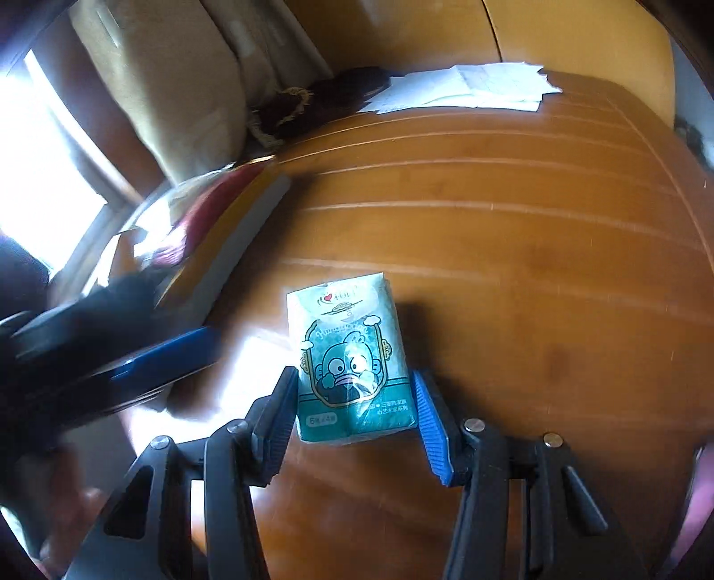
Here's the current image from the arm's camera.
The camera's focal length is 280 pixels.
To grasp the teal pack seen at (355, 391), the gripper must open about 0.046 m.
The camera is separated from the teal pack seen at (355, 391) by 0.107 m.
